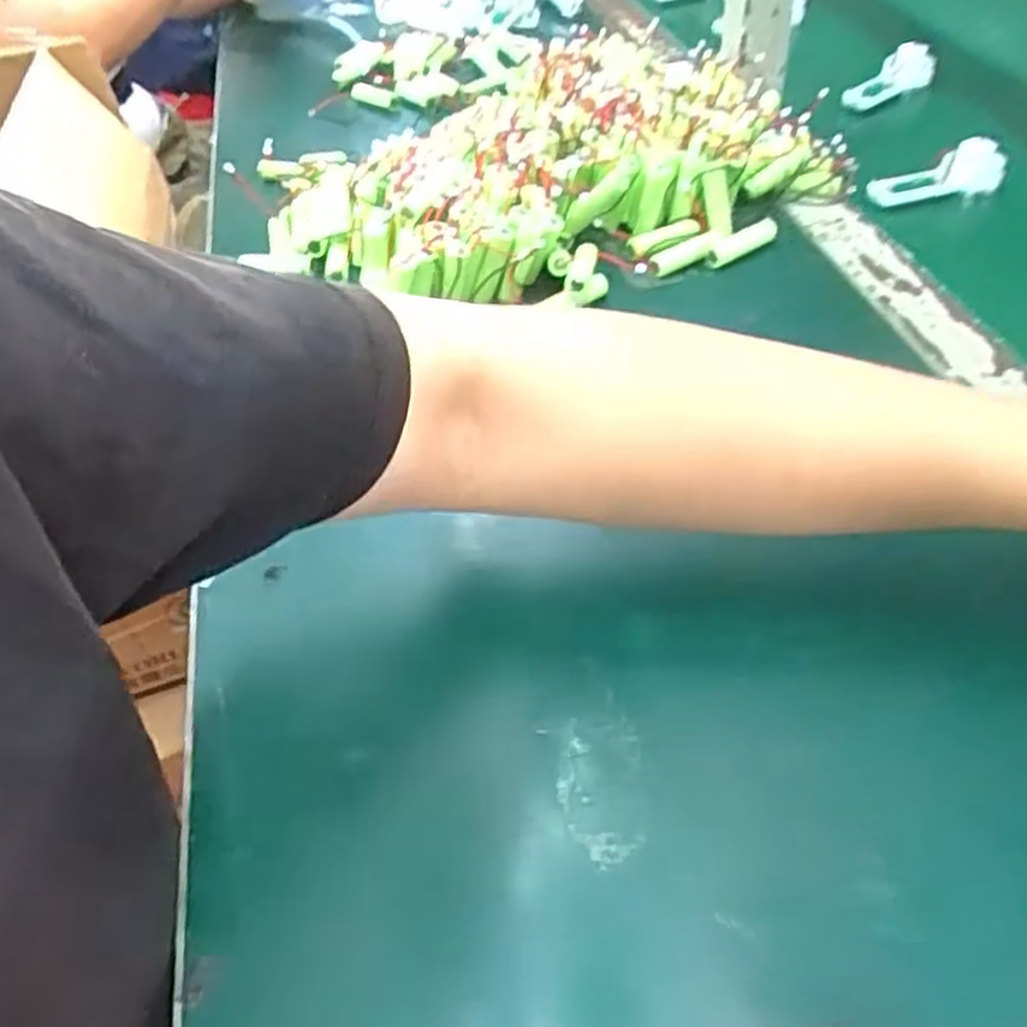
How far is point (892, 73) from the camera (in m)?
0.745
